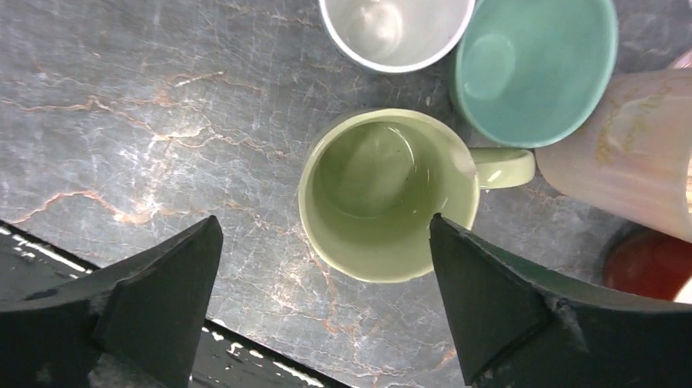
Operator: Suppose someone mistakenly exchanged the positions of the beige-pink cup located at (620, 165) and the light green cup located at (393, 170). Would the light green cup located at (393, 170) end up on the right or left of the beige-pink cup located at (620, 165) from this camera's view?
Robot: right
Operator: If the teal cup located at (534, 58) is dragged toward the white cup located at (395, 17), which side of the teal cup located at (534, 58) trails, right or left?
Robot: right
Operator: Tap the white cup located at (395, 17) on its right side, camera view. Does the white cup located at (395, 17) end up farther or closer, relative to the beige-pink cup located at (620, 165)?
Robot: farther
